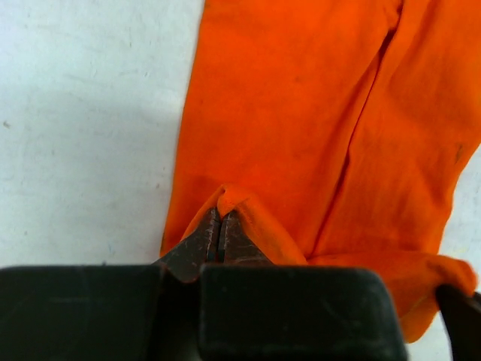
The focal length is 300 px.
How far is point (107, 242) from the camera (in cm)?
19.4
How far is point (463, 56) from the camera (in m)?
0.191
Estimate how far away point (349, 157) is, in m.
0.202
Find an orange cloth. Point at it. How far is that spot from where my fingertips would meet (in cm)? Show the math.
Where the fingertips would meet: at (224, 216), depth: about 14.9 cm
Orange cloth: at (333, 110), depth: about 19.5 cm
Ahead = object depth - fingertip depth = 19.5 - 14.9 = 4.6 cm
Right of the fingertips: about 7.1 cm
Down from the fingertips: about -6.5 cm
Distance = sqrt(ahead^2 + right^2 + down^2) = sqrt(4.6^2 + 7.1^2 + (-6.5)^2) = 10.7 cm
